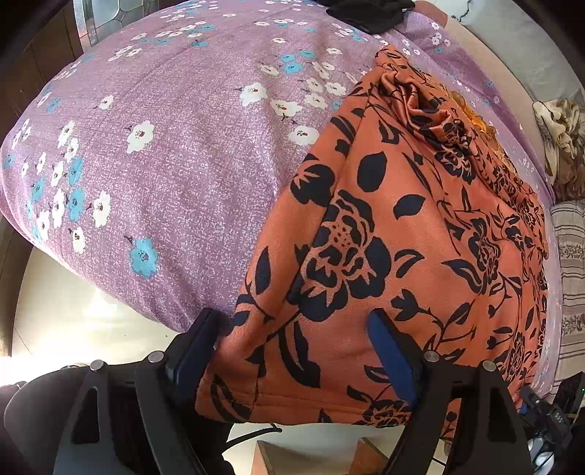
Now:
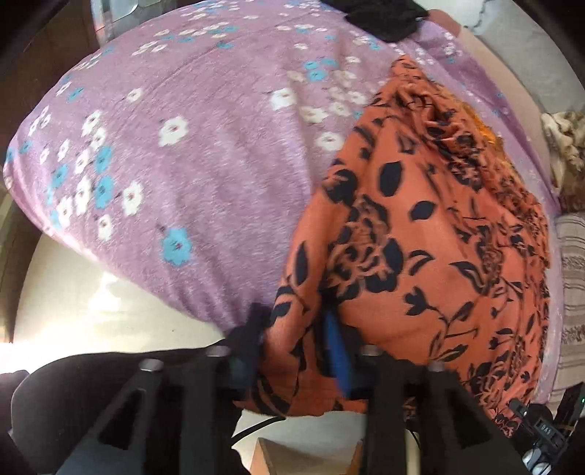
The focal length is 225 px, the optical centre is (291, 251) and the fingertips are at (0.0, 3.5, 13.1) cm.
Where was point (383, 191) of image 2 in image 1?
[364, 186]
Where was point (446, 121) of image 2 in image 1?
[434, 109]
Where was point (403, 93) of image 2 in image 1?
[387, 82]
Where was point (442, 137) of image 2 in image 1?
[429, 125]
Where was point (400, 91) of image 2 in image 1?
[383, 80]
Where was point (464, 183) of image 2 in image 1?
[454, 174]
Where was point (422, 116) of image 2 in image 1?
[407, 104]
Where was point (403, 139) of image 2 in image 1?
[387, 128]
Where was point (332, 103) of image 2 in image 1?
[308, 96]
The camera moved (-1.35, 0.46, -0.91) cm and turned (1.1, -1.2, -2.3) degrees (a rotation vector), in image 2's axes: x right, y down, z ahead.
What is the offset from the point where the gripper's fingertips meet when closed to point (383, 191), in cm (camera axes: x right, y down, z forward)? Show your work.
Same point in image 1: (364, 186)
Lens distortion: too large to triangulate
Depth: about 13.6 cm
Right of the camera: about 6.1 cm
Down from the camera: about -3.9 cm
Offset = (right, down, depth) - fingertips = (6.1, -3.9, 13.6) - (0.0, 3.5, 13.1) = (6.1, -7.4, 0.5) cm
Would closing now pinch that exact spot? no
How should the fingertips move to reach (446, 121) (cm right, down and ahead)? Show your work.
Same point in image 1: (434, 109)
Lens distortion: too large to triangulate
Depth: about 16.8 cm
Right of the camera: about 16.7 cm
Down from the camera: about -14.0 cm
Offset = (right, down, depth) - fingertips = (16.7, -14.0, 16.8) - (0.0, 3.5, 13.1) = (16.7, -17.5, 3.7) cm
Would closing now pinch that exact spot? no
